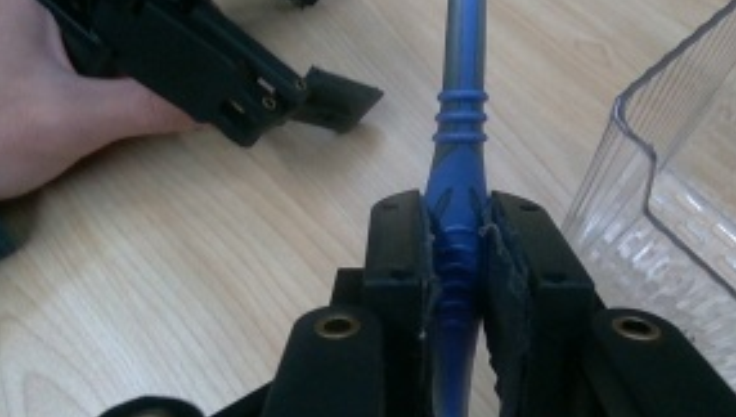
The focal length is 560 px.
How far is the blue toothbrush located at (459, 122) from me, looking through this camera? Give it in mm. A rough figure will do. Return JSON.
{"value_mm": 99}
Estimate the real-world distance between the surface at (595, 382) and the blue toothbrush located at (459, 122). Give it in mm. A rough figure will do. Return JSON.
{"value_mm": 49}
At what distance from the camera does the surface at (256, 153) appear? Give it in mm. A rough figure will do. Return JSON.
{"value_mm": 255}
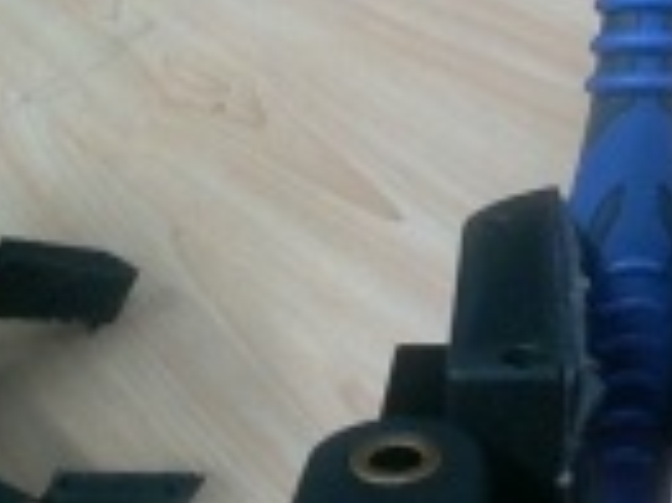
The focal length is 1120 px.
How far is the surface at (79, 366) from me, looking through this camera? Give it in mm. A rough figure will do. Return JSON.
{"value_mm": 352}
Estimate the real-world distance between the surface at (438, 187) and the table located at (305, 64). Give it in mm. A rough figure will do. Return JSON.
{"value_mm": 85}
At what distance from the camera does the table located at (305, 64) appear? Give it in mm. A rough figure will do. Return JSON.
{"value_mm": 418}
